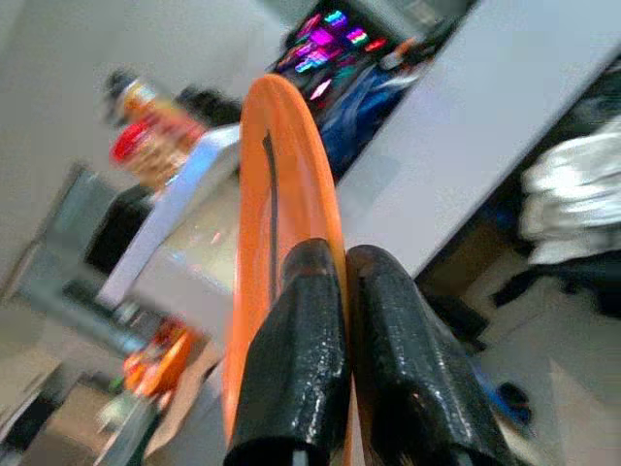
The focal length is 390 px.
1. what is distance between the point at (601, 199) and the point at (367, 102)
Answer in centimetres. Use a full sentence.
Measured in 3D, the distance from the point at (601, 199) to the point at (367, 102) is 65.9 cm.
2. Find the depth of the point at (601, 423). Answer in centimetres. Use a full sentence.
Along the camera's viewing axis, the point at (601, 423) is 90.4 cm out.
3. How far away does the point at (158, 285) sit from the point where this was shot, in centimetres? Use a full sentence.
From the viewpoint of this photo, the point at (158, 285) is 67.8 cm away.
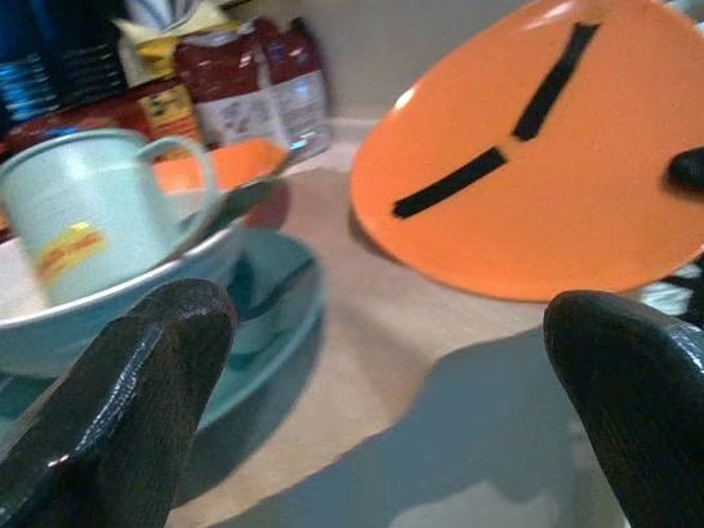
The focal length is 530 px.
4. what is distance between the point at (134, 406) and the point at (401, 241)
Answer in centimetres. Use a full sentence.
Measured in 3D, the distance from the point at (134, 406) to the point at (401, 241) is 29.0 cm.
5. Find the depth of the point at (134, 406). Answer in centimetres. Use a full sentence.
Along the camera's viewing axis, the point at (134, 406) is 6.5 cm out.
6. How far away does the point at (253, 312) sit from the point where this was shot, in centimetres? Use a full sentence.
From the viewpoint of this photo, the point at (253, 312) is 30.5 cm away.
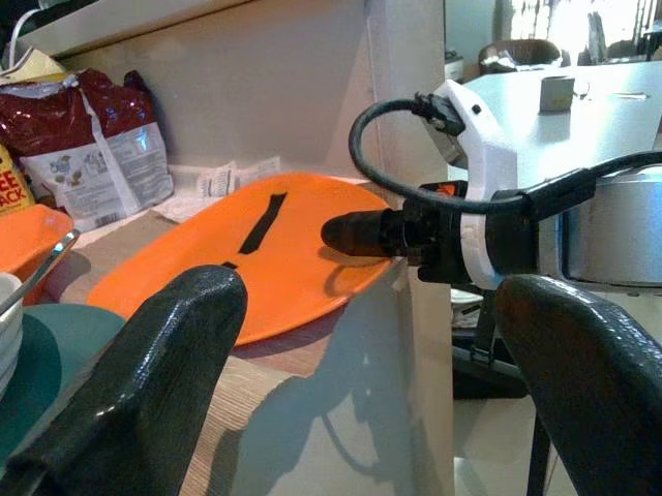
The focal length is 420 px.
7. what is distance between the point at (422, 166) and the point at (157, 258)
Answer in centimetres. Use a full sentence.
Measured in 3D, the distance from the point at (422, 166) to the point at (157, 258) is 25.8 cm.
8. Find the depth of the point at (284, 62). Answer in centimetres. Use a full sentence.
Along the camera's viewing axis, the point at (284, 62) is 39.5 cm out.
9. How far away does the point at (422, 166) sit from the point where this was shot, in centimetres? Use a full sentence.
From the viewpoint of this photo, the point at (422, 166) is 40.4 cm away.
